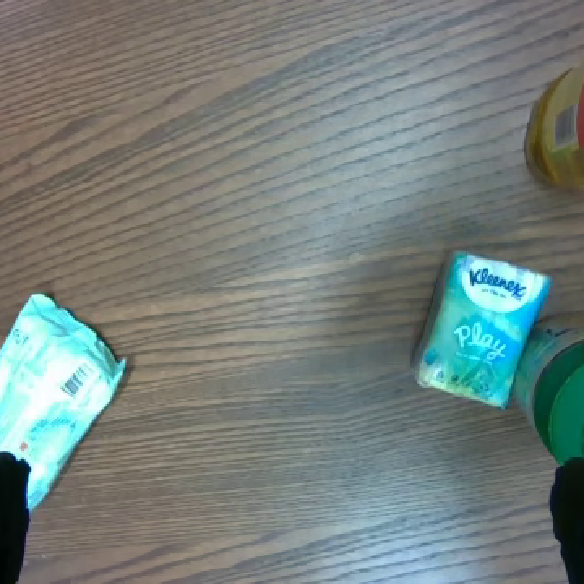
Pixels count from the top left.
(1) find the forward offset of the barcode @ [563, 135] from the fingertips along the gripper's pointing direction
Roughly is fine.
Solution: about 165 millimetres
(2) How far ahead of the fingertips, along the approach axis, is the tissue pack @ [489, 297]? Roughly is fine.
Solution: about 169 millimetres
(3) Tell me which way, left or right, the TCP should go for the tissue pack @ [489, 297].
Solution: right
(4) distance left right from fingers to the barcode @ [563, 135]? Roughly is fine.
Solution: 113 millimetres to the right
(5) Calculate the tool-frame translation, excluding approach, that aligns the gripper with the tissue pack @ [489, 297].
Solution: 93 millimetres to the right, 43 millimetres down
